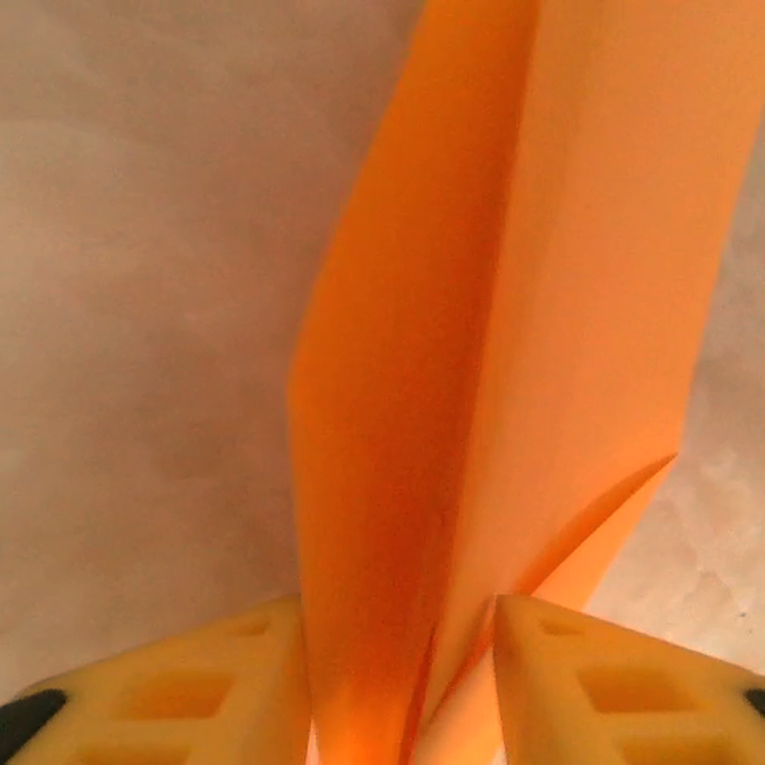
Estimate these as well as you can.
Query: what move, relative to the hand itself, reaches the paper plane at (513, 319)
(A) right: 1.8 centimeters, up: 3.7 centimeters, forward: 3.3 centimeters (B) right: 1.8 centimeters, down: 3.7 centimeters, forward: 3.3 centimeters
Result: A
